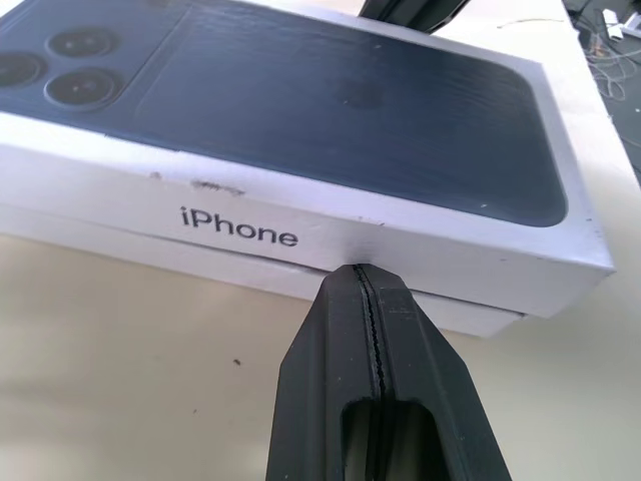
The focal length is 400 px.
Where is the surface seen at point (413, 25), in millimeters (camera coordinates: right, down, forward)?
(35, -82, 148)

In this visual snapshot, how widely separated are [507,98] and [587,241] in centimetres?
5.7

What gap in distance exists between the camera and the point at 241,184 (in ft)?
0.277

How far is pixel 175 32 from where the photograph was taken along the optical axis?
0.374ft

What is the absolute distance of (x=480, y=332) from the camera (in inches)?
4.85

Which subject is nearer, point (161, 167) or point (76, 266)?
point (161, 167)

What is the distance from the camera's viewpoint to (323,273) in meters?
0.107

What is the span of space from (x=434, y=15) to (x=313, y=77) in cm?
6.5

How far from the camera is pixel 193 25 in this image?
11.7 cm

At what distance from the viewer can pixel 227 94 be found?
10.1cm

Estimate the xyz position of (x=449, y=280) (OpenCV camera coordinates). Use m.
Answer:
(0.032, 0.009, 0.099)

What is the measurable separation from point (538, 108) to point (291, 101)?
0.267ft

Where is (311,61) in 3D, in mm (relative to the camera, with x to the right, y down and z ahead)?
(-2, -54, 117)

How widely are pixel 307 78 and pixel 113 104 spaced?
0.051 m

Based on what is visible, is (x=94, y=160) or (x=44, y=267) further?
(x=44, y=267)

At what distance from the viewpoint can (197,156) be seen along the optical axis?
3.42 inches

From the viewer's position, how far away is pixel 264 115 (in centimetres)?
9.8

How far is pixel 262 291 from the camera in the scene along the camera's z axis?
0.127 m

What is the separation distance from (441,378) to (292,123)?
6.7 cm
